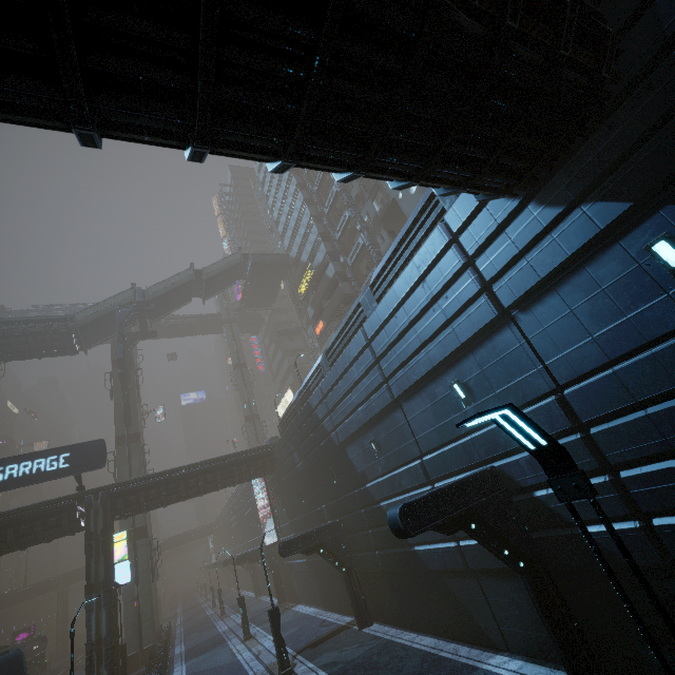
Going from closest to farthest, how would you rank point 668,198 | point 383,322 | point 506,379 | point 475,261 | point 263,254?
1. point 668,198
2. point 506,379
3. point 475,261
4. point 383,322
5. point 263,254

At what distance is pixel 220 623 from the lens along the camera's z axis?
3234cm

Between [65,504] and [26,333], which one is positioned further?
[26,333]

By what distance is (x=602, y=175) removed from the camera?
269 inches

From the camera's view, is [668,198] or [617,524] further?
[617,524]

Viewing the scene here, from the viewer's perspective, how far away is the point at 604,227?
6.85 metres

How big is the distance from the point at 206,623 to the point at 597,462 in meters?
43.8

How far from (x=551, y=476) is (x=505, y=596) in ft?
30.9

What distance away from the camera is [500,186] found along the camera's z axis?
766 cm

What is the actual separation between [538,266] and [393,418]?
822 cm

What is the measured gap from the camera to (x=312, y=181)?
42406 millimetres

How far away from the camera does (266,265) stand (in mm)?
47312

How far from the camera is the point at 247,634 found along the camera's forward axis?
75.2 ft

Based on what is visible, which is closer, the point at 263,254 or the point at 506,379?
the point at 506,379

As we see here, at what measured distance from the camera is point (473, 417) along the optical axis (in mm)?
3340

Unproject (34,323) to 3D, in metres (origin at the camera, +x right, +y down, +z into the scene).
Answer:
(-28.86, -1.36, 32.12)

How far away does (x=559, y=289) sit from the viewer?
7.92 m

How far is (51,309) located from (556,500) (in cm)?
6514

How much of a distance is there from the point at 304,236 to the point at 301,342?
2284 cm

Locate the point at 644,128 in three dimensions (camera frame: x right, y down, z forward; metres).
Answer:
(5.62, -3.82, 6.16)

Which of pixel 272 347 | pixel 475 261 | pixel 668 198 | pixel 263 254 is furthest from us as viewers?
pixel 272 347

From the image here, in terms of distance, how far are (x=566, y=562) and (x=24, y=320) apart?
42.5 metres

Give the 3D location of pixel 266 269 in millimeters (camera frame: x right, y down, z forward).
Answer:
(-10138, -9688, 48062)
